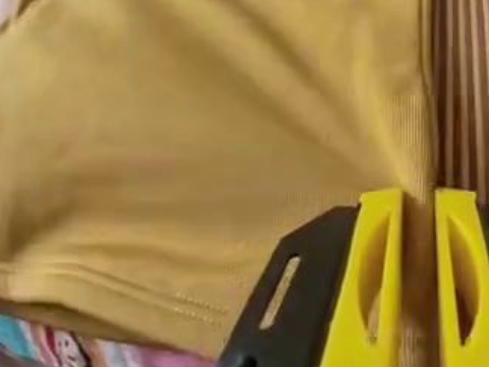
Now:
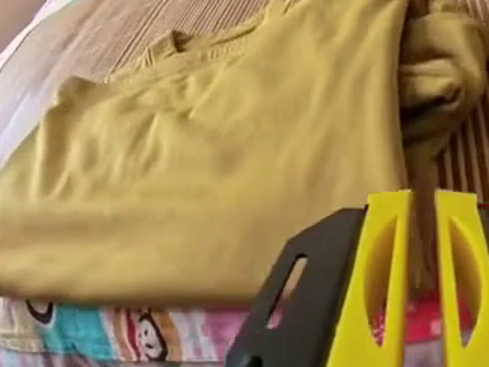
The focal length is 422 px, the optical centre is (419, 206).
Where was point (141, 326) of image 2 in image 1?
[63, 332]
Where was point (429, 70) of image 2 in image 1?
moved
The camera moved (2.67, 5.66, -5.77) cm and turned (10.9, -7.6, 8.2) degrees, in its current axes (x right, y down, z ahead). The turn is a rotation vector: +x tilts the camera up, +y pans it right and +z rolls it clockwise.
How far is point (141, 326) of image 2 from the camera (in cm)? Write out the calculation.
In image 1: (63, 332)
Lens distortion: too large to triangulate
Estimated depth ≈ 26.2 cm
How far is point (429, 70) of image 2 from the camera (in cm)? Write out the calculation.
In image 1: it moved, so can't triangulate
Estimated depth ≈ 25.6 cm
